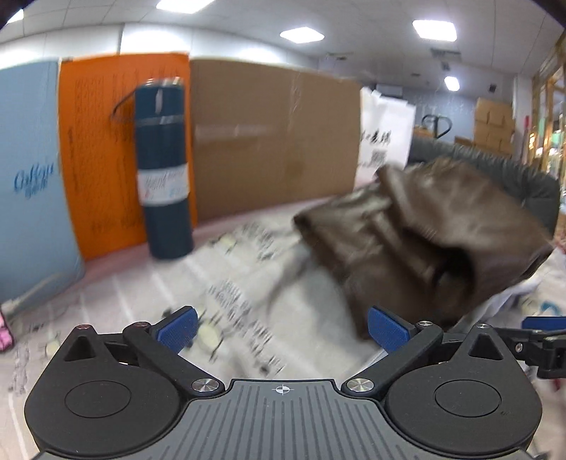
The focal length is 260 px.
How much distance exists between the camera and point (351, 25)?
8.760ft

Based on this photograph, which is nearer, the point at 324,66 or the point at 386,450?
the point at 386,450

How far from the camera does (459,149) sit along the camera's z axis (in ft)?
4.291

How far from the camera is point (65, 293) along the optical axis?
22.0cm

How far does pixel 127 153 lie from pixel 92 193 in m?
0.071

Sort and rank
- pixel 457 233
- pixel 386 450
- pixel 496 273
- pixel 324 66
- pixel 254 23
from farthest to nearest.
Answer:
pixel 324 66 > pixel 254 23 > pixel 457 233 > pixel 496 273 > pixel 386 450

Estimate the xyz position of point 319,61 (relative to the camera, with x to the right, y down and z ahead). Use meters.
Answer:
(0.703, -3.726, 4.468)

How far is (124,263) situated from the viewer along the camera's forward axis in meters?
0.300

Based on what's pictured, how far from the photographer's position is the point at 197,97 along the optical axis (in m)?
0.333

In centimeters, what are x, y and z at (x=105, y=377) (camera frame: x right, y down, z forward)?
(-4.9, 3.7, 5.3)

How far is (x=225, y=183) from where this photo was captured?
42.8cm

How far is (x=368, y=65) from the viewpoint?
13.992ft

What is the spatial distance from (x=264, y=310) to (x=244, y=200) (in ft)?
0.939

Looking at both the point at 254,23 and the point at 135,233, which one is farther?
the point at 254,23

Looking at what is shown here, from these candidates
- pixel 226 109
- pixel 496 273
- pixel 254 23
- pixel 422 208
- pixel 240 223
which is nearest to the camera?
pixel 496 273

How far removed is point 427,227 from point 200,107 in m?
0.344

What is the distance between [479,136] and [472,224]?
325.7 centimetres

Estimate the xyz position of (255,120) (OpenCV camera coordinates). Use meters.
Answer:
(-0.051, -0.204, 0.409)

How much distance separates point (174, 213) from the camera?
294mm

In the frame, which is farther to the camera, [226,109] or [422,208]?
[226,109]

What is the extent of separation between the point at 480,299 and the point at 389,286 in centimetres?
7.7

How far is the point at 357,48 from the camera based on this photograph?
11.586 ft

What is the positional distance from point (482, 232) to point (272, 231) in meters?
0.271
